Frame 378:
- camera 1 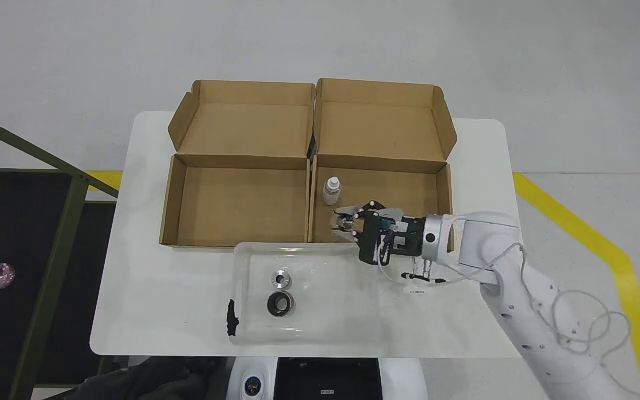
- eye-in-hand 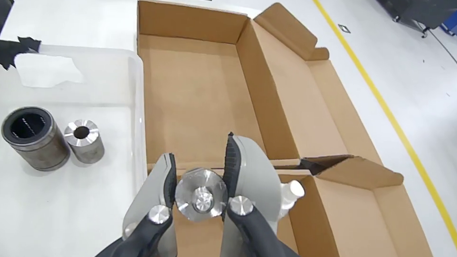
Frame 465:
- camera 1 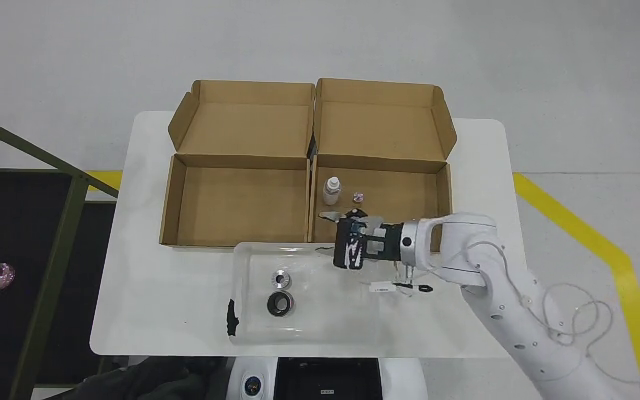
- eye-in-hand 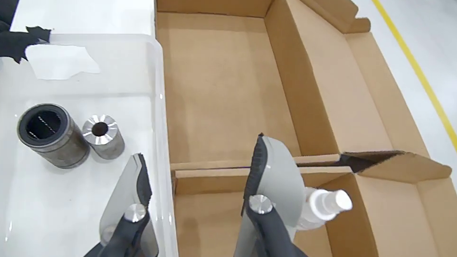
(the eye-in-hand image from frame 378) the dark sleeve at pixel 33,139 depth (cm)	24
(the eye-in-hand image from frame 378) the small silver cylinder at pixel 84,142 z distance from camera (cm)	27
